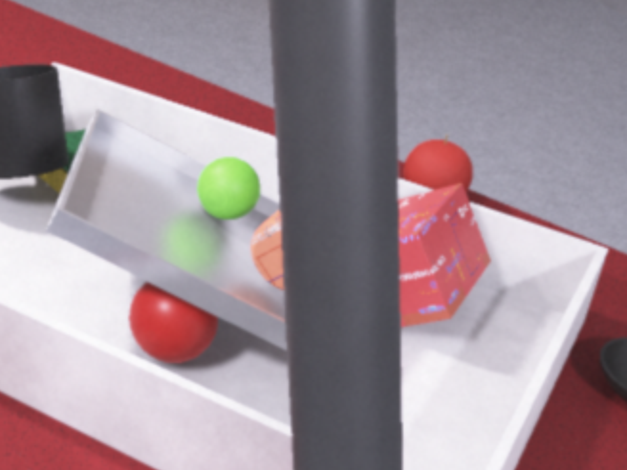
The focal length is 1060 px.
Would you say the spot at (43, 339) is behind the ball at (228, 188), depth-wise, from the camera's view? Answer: no
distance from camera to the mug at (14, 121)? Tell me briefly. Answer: From the lens, the mug at (14, 121) is about 0.919 metres away.
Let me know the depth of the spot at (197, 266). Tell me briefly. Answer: The spot at (197, 266) lies at roughly 0.820 metres from the camera.
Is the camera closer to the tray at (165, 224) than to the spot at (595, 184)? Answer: yes
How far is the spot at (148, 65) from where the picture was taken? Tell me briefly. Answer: In camera coordinates, the spot at (148, 65) has a depth of 1.376 metres.
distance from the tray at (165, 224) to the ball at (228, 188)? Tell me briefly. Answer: As the crow flies, the tray at (165, 224) to the ball at (228, 188) is 0.076 metres.
